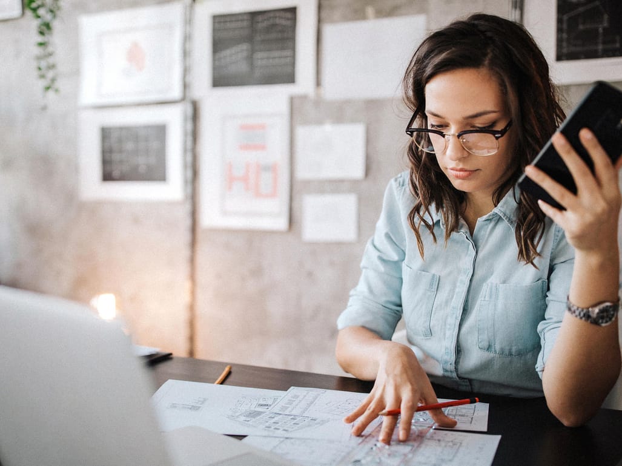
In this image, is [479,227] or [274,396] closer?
[274,396]

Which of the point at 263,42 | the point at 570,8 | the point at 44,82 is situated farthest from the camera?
the point at 44,82

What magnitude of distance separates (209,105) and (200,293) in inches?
33.9

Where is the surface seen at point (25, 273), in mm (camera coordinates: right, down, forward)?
(-1534, 217, 3026)

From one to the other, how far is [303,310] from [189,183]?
2.57ft

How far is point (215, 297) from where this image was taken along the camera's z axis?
2628 millimetres

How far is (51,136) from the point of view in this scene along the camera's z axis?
2.91 metres

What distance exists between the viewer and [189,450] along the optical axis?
74 cm

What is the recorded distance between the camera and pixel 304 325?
2475 mm

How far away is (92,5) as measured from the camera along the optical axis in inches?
108

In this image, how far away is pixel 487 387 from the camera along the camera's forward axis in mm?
1220

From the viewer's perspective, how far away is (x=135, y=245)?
2.77 metres

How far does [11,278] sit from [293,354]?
1.68 m

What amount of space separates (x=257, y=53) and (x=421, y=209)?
4.73 ft

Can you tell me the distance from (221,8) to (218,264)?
1133 millimetres

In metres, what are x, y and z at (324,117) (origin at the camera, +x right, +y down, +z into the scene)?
(0.06, -0.48, 2.39)

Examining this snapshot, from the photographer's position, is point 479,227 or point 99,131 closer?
point 479,227

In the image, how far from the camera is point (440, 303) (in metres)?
1.28

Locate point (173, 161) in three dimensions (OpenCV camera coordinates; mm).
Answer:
(-637, -332, 2642)

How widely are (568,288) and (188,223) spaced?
1.84m

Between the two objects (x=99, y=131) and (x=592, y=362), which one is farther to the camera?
(x=99, y=131)

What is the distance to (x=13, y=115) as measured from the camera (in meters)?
2.99

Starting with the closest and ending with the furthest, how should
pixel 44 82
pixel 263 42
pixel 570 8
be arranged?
1. pixel 570 8
2. pixel 263 42
3. pixel 44 82
